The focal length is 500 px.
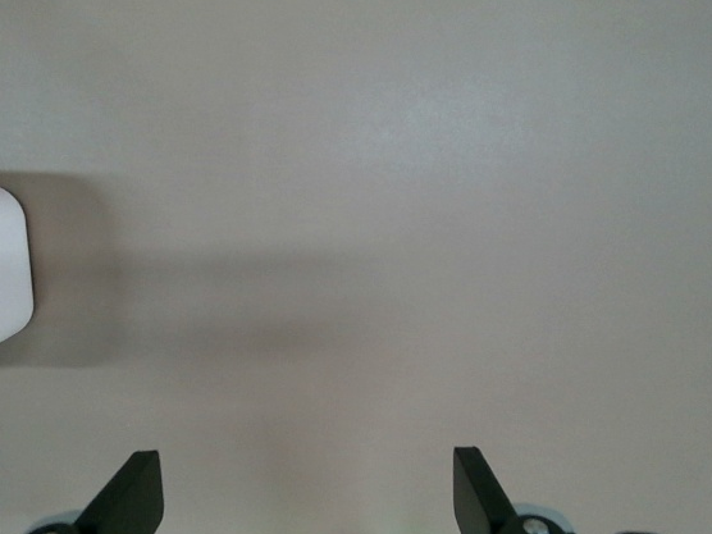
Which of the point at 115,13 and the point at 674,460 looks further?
the point at 674,460

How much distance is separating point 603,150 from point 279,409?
524mm

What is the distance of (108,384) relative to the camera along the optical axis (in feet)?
2.166

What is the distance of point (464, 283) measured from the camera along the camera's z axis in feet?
2.076

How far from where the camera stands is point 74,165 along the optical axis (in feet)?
1.998

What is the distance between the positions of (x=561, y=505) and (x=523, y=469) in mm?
79

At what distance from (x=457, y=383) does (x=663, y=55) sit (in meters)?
0.462

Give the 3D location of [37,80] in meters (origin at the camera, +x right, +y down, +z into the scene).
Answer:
(-0.388, -0.228, 0.591)

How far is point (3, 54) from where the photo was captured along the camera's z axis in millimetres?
586

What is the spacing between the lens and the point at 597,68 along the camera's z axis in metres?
0.587

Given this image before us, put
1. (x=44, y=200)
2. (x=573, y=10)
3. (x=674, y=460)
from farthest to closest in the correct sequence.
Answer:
(x=674, y=460)
(x=44, y=200)
(x=573, y=10)

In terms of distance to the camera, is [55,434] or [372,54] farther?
[55,434]

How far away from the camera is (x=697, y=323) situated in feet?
2.097

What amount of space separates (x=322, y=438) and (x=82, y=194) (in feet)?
1.467

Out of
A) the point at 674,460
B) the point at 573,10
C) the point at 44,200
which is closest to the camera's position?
the point at 573,10

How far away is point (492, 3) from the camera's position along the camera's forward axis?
0.574 m

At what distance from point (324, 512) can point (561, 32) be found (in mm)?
690

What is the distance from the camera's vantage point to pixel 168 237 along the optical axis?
0.625 metres

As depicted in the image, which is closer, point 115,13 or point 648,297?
point 115,13

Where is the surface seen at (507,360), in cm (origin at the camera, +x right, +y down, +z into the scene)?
(19.8, 12.2, 65.0)

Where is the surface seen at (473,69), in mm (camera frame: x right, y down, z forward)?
(137, -231, 587)

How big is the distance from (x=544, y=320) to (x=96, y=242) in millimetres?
585

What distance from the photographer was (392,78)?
589mm
